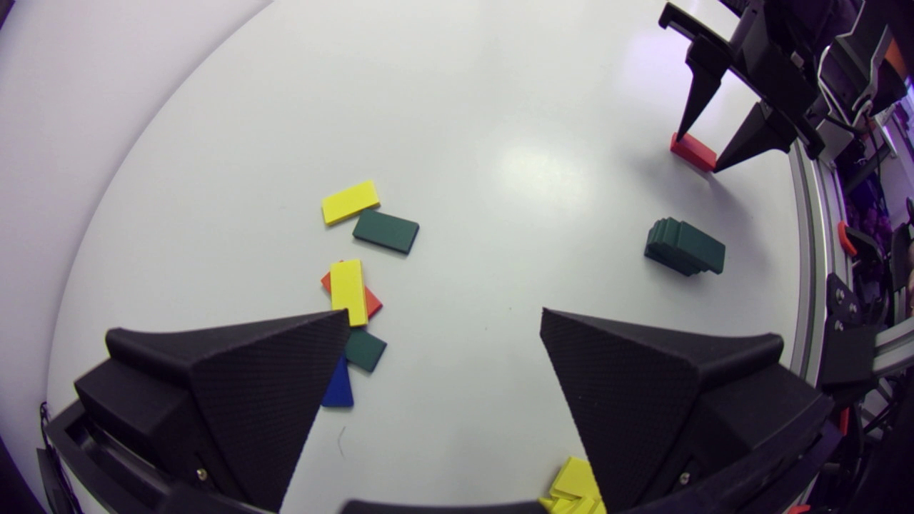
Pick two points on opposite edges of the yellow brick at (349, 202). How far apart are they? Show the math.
Real size: about 4.2 cm
Edge pixels: (322, 214), (376, 191)
Size in the image = sqrt((376 - 322)^2 + (214 - 191)^2) = 59 px
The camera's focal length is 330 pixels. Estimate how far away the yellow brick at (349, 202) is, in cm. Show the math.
Depth = focal length * real size / size in the image = 330 * 4.2 / 59 = 23.5 cm
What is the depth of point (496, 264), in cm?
20.1
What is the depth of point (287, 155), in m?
0.259
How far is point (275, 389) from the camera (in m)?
0.064
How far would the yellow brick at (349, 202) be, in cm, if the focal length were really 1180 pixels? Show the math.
Depth = focal length * real size / size in the image = 1180 * 4.2 / 59 = 84.0 cm
